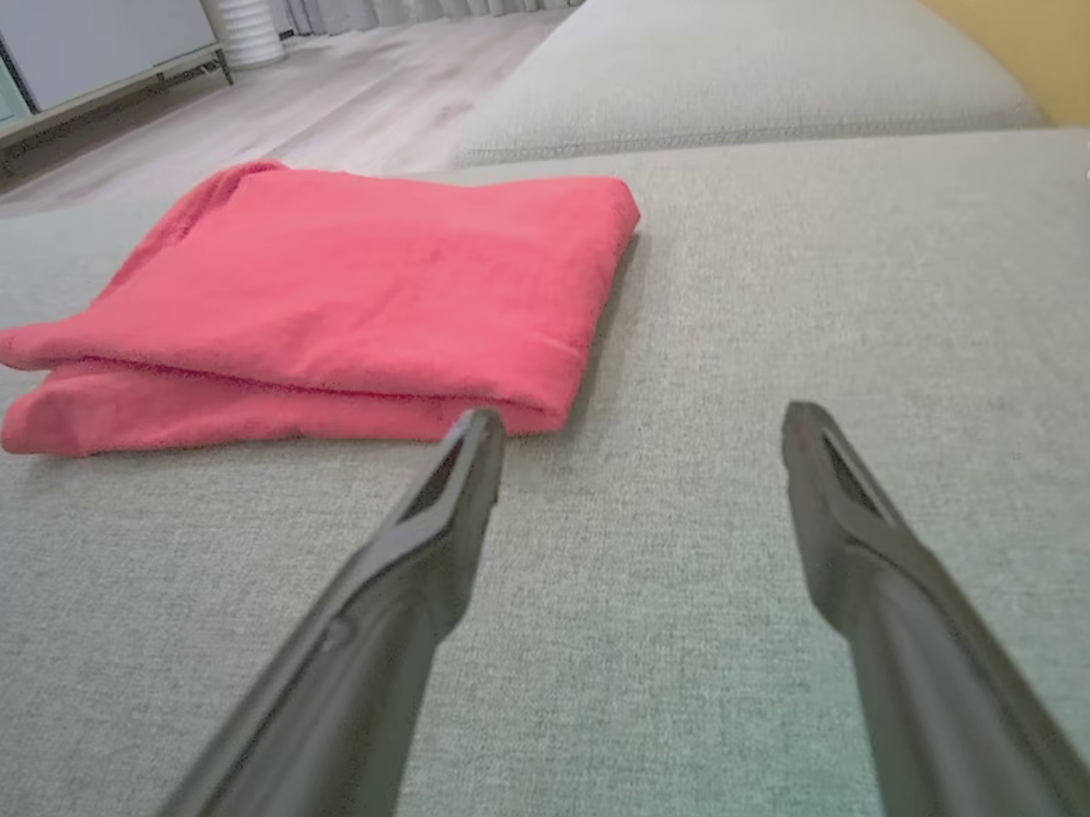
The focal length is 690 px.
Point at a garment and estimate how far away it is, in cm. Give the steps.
Pixel: (338, 294)
Endpoints: (81, 312), (612, 288)
Size in pixels = √((612 - 81)² + (312 - 288)²) = 532 px
Actual size ≈ 19.3 cm
Depth = focal length · actual size / size in pixels = 690 · 19.3 / 532 = 25.0 cm
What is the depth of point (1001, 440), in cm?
20.0
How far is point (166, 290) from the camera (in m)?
0.249
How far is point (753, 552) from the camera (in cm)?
18.2
